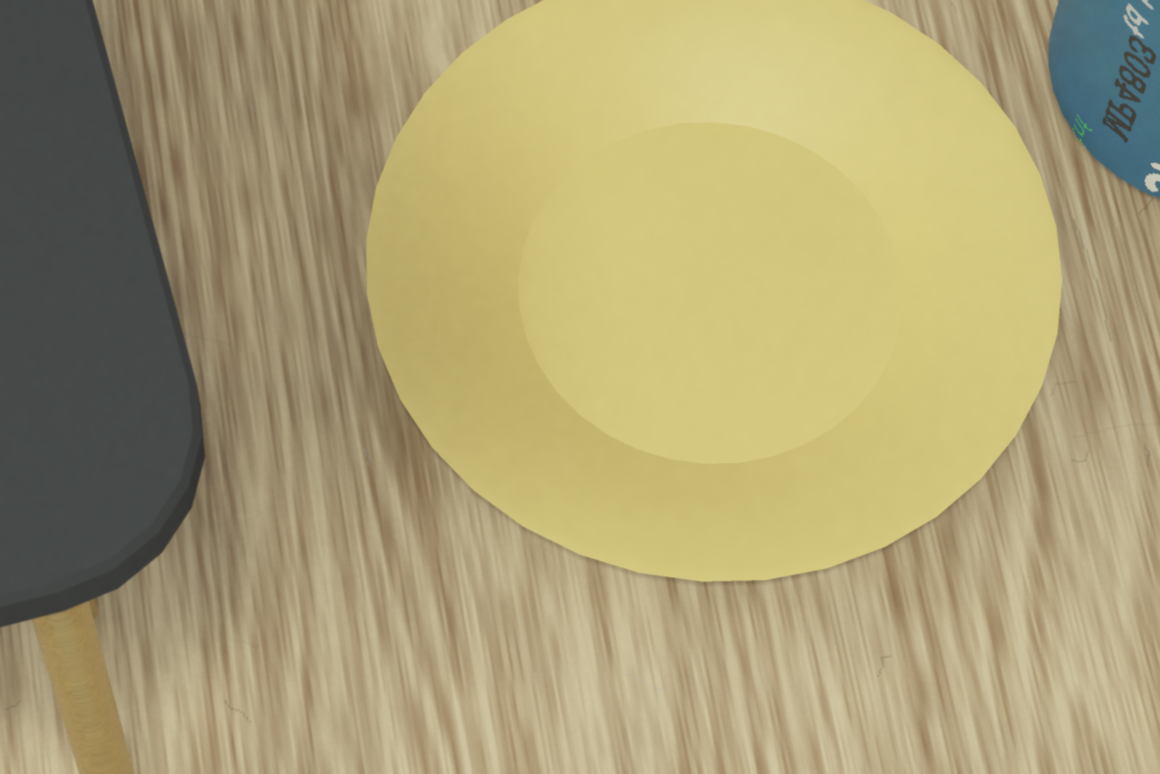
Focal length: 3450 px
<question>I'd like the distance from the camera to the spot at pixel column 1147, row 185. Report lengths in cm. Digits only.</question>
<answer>79.0</answer>
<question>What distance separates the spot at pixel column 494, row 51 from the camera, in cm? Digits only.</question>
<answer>79.1</answer>
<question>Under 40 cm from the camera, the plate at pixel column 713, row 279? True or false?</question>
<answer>false</answer>
